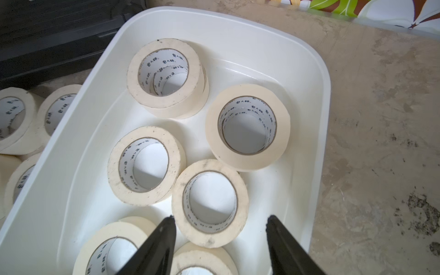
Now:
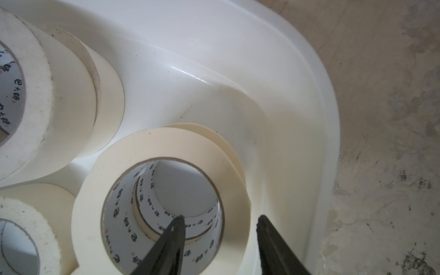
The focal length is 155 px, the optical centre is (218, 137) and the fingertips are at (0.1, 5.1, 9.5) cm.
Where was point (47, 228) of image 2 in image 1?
[174, 143]
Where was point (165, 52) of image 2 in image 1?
[232, 64]
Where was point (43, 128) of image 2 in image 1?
[195, 83]
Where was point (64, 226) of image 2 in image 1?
[181, 145]
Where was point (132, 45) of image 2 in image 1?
[215, 61]
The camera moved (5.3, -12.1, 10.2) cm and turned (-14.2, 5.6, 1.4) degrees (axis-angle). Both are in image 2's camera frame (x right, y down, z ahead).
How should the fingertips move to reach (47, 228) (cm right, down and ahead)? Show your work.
Same point in image 1: (174, 143)
Lens distortion: small
With the camera's turn undone = (174, 143) rotated by (14.2, -5.6, -1.4) degrees = (156, 105)
Disparity in y = 105 - 228 = -123 px
Pixels from centre = 105 - 137 = -32 px
Depth = (focal length × move down - pixels from centre × move ahead) / disparity = (155 × (-12.1) - (-32) × 10.2) / (-123) = (-1875.5 - (-326.4)) / (-123) = -1549.1 / (-123) = 12.6 cm
Right of the camera ≈ -14.0 cm
Down from the camera ≈ 6.9 cm
Offset = (right, down, depth) - fingertips = (-14.0, 6.9, 12.6) - (0.1, 5.1, 9.5) = (-14.1, 1.8, 3.1) cm
Between the fingers? no
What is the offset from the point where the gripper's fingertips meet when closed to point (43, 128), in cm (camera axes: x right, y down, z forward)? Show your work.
Same point in image 1: (195, 83)
Lens distortion: small
With the camera's turn undone = (195, 83) rotated by (14.2, -5.6, -1.4) degrees = (173, 34)
Disparity in x = 173 - 43 = 130 px
Pixels from centre = 173 - 218 = -45 px
Depth = (focal length × move right - pixels from centre × move ahead) / disparity = (155 × 5.3 - (-45) × 10.2) / 130 = (821.5 - (-459)) / 130 = 1280.5 / 130 = 9.8 cm
Right of the camera = (x - centre x) × depth / focal length = (43 - 218) × 9.8 / 155 = -11.1 cm
Down from the camera = (y - centre y) × depth / focal length = (128 - 137) × 9.8 / 155 = -0.6 cm
Offset = (right, down, depth) - fingertips = (-11.1, -0.6, 9.8) - (0.1, 5.1, 9.5) = (-11.2, -5.7, 0.3) cm
Between the fingers? no
